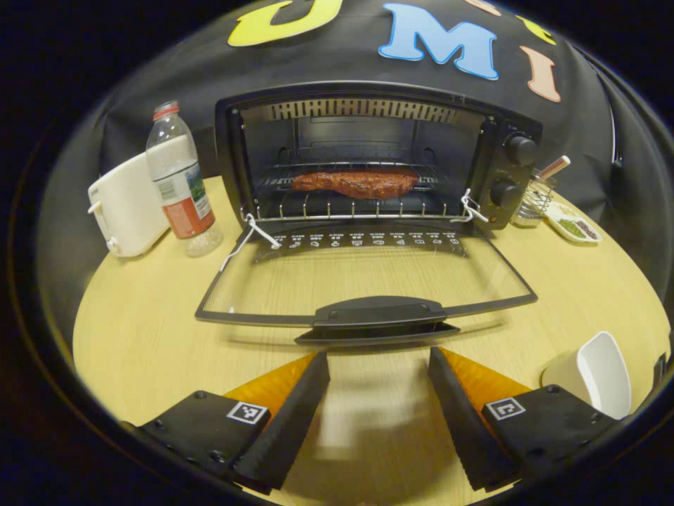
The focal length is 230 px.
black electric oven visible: Yes.
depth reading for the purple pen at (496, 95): No purple pen in this image.
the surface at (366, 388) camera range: 13.3 cm.
